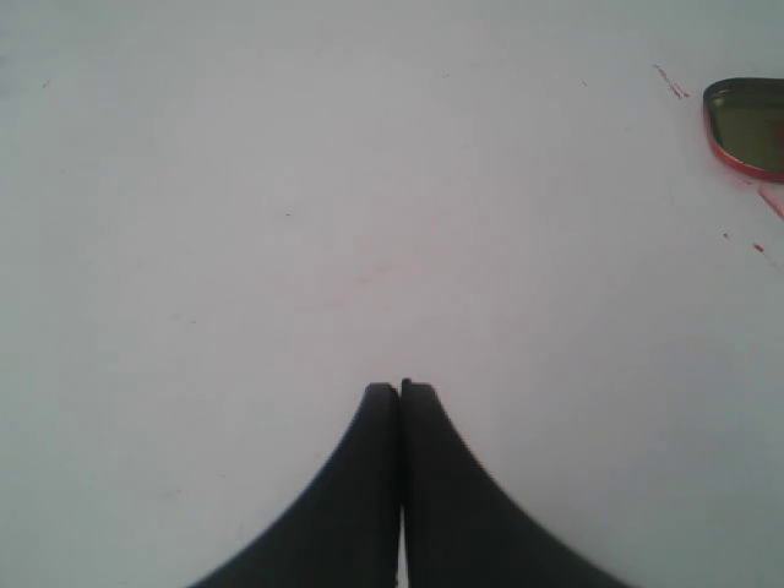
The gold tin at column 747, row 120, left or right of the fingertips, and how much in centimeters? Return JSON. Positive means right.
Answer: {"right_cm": 21.4}
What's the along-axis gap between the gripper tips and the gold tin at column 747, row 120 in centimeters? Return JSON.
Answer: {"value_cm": 27.4}
